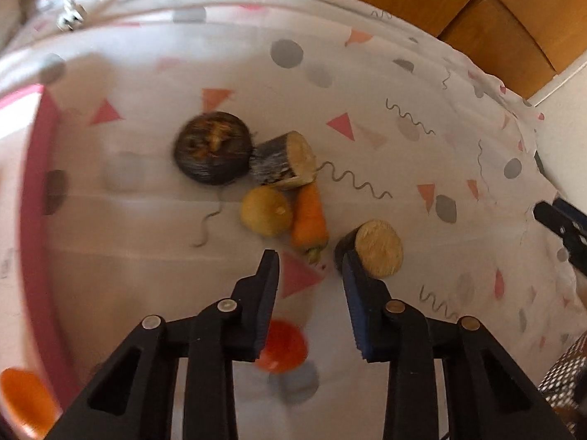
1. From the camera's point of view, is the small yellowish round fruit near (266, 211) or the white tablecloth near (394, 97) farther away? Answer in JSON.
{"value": "white tablecloth"}
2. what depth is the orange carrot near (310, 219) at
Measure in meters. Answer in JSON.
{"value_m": 0.143}
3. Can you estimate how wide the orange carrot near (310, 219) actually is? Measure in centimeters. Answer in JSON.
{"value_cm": 2.0}
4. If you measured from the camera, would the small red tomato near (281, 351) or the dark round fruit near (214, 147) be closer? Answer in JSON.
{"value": "small red tomato"}
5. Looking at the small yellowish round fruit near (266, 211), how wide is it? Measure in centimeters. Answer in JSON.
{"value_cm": 3.0}
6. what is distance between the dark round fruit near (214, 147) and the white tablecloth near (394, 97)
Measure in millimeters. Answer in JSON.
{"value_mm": 202}
